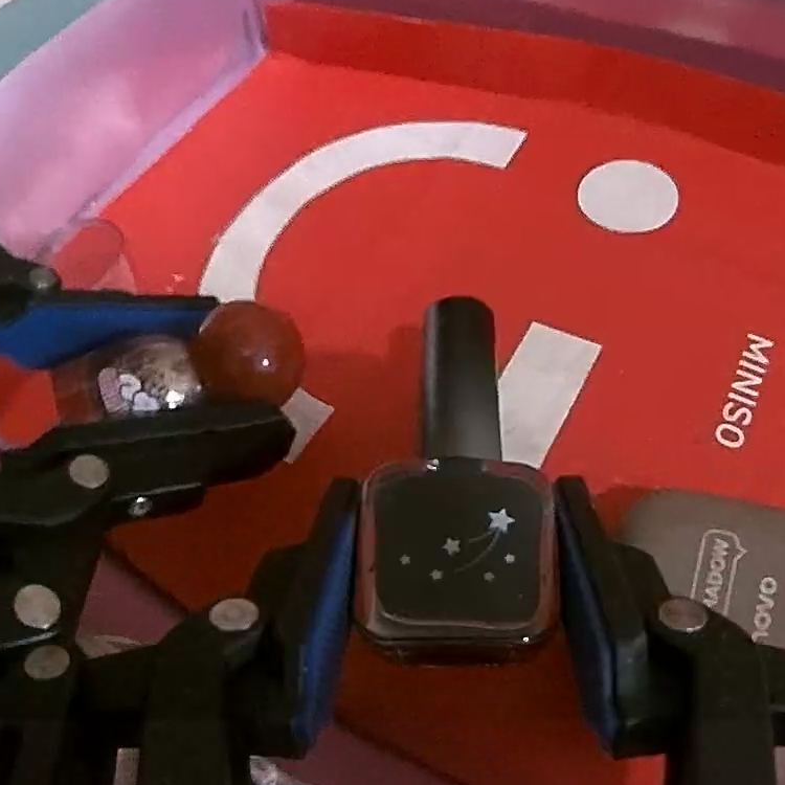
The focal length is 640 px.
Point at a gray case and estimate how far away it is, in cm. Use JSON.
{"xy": [745, 569], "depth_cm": 11.1}
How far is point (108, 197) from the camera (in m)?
0.23
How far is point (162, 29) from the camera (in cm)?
22.6
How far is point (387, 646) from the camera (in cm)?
9.7
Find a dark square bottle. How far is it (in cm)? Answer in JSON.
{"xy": [457, 563], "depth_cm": 10.3}
